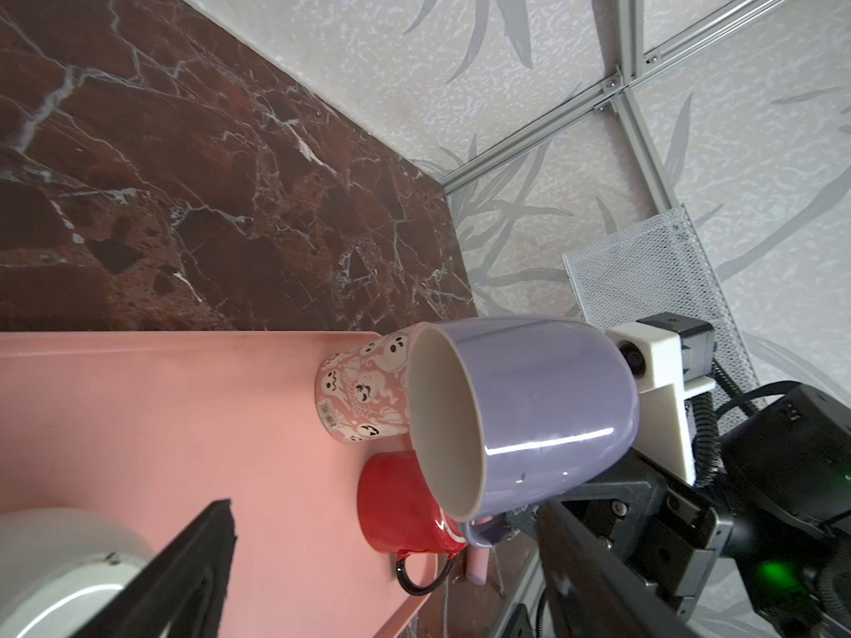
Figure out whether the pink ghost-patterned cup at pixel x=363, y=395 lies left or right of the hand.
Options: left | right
left
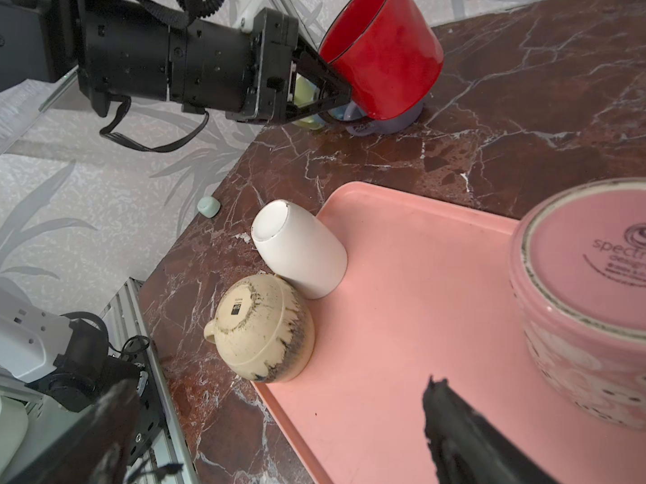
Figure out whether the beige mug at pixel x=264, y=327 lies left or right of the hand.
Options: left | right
left
